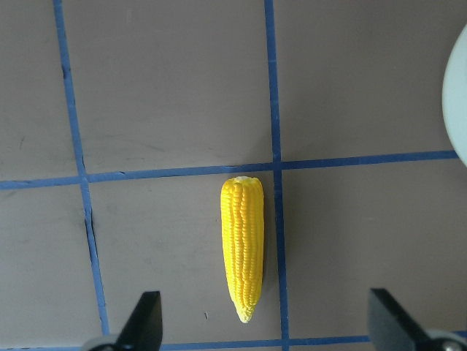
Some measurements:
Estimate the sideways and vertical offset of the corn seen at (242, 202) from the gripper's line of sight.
0.5 centimeters left; 0.7 centimeters up

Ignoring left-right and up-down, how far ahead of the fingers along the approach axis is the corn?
21.0 centimeters

